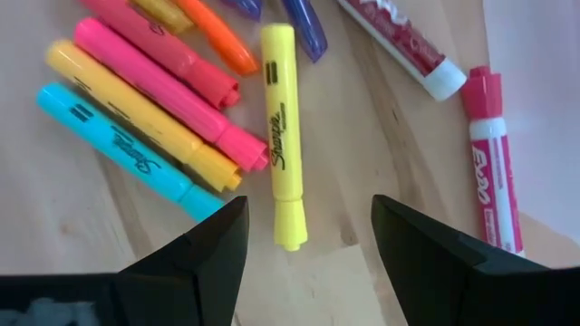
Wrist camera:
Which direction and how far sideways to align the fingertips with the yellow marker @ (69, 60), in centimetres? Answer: 12.6 centimetres left
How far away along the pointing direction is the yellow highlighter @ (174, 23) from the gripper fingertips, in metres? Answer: 0.082 metres
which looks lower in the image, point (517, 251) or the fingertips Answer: point (517, 251)
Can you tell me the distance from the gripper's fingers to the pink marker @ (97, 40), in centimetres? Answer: 14.4 centimetres
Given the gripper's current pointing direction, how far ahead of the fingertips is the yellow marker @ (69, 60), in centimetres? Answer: 6.6 centimetres
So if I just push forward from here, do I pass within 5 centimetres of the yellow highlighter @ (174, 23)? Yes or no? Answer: no
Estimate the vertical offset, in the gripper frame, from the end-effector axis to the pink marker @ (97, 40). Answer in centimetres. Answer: 6.1 centimetres up
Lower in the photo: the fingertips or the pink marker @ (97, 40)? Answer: the fingertips
